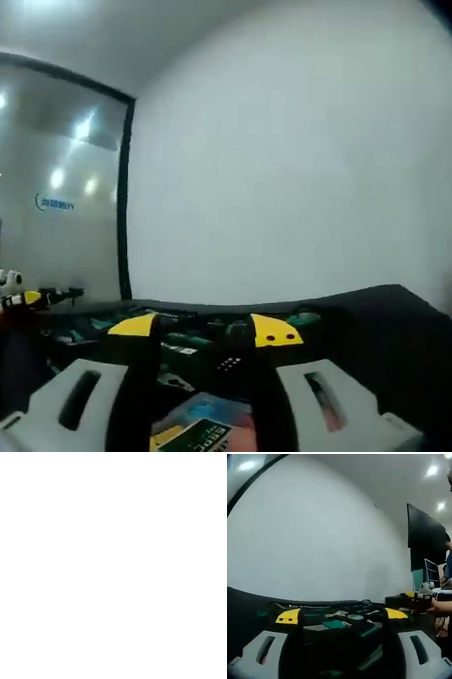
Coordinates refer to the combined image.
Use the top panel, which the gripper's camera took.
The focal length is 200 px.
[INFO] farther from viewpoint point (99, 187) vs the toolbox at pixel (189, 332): Point (99, 187)
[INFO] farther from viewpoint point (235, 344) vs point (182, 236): Point (182, 236)
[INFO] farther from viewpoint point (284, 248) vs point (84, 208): Point (84, 208)
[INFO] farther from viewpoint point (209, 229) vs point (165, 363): Point (209, 229)
